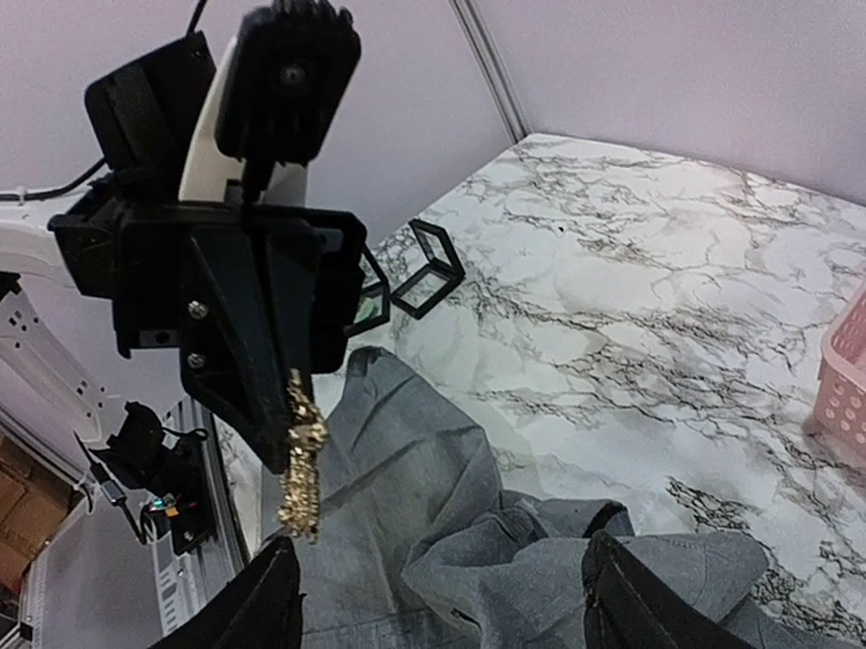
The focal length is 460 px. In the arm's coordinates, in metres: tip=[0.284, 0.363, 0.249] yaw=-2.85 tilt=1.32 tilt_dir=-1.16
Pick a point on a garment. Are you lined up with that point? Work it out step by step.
Garment: at (428, 557)
Spot straight below the gripper: (546, 627)
Error right in the image: about -0.050 m
Error up in the image: about 0.040 m
Image right, in the arm's axes = (cos(yaw), sin(yaw)) = (cos(-2.85), sin(-2.85)) = (-0.958, -0.287)
Image up, in the arm's axes = (-sin(yaw), cos(yaw)) = (0.287, -0.958)
Move = error right * image right + error up * image up = -0.050 * (-0.958, -0.287) + 0.040 * (0.287, -0.958) = (0.059, -0.024) m
Target = tip + move = (0.284, 0.363) + (0.059, -0.024) = (0.343, 0.339) m
Length of the move = sqrt(0.059^2 + (-0.024)^2) = 0.064 m
Lined up (within 0.02 m)? 0.064 >= 0.02, so no
